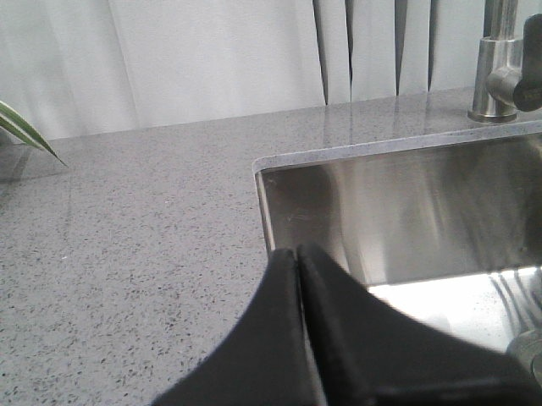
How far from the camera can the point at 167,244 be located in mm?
325

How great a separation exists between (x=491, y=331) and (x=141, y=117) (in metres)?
0.51

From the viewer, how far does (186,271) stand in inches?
11.41

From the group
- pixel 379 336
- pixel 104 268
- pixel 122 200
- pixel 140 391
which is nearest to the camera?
pixel 379 336

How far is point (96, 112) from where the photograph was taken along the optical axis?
1.939 feet

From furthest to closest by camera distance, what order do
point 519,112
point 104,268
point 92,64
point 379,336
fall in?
1. point 92,64
2. point 519,112
3. point 104,268
4. point 379,336

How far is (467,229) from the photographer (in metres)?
0.51

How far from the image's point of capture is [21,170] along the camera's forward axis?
1.654ft

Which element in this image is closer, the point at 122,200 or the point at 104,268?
the point at 104,268

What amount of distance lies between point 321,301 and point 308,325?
11 mm

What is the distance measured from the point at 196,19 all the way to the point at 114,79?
137 mm

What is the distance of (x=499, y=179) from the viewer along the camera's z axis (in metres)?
0.49

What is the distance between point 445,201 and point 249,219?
0.889ft

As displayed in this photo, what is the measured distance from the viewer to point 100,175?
18.33 inches

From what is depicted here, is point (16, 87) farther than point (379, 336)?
Yes

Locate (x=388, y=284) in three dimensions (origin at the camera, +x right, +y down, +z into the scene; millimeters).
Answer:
(162, 127, 534)

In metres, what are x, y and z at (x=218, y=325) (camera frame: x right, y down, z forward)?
(-0.024, 0.081, 0.242)

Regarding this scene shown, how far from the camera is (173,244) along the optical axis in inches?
12.75

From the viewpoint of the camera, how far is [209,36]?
559 mm

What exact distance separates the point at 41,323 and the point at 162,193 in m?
0.17

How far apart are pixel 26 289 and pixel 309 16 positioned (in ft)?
1.49

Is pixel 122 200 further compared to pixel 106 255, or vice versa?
pixel 122 200

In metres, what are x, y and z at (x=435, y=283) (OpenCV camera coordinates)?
(0.221, 0.125, 0.533)
